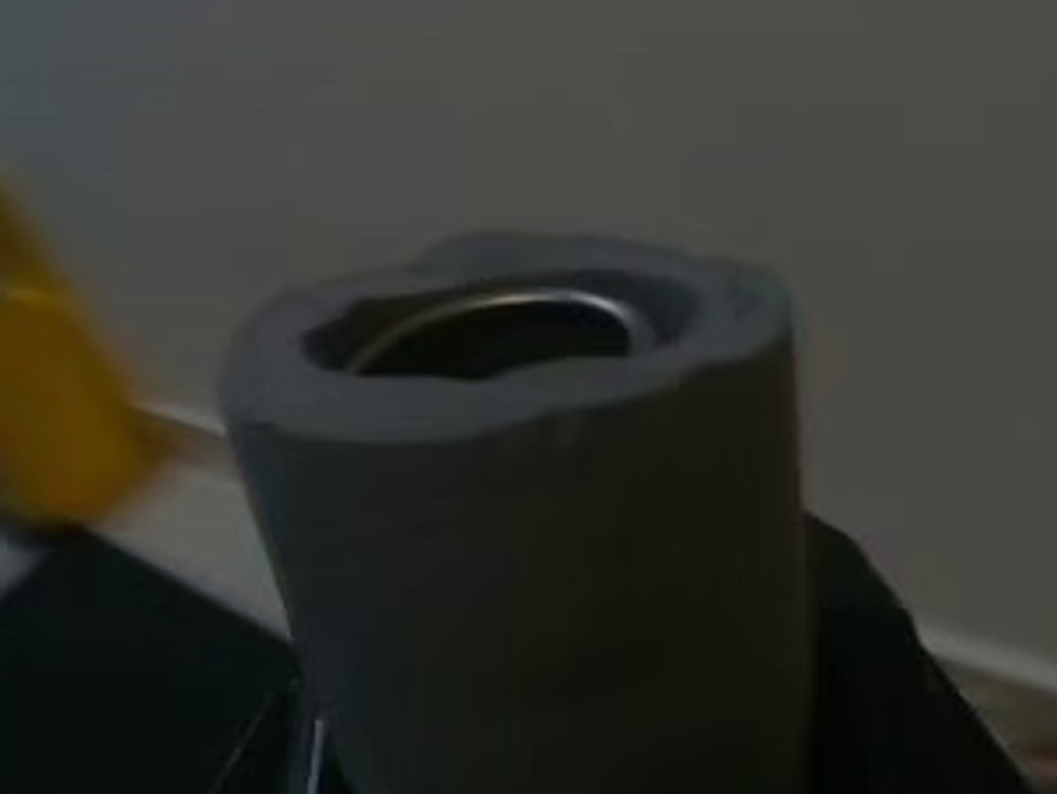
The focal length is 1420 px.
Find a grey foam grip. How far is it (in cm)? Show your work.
Pixel: (537, 561)
Edges: (298, 646), (811, 611)
Size in pixels = √((811 − 298)² + (646 − 611)²) = 514 px
True size ≈ 2.3 cm
Depth = focal length × true size ÷ size in pixels = 1420 × 2.3 ÷ 514 = 6.4 cm
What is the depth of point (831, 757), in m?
0.07
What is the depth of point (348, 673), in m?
0.06
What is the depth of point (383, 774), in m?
0.07
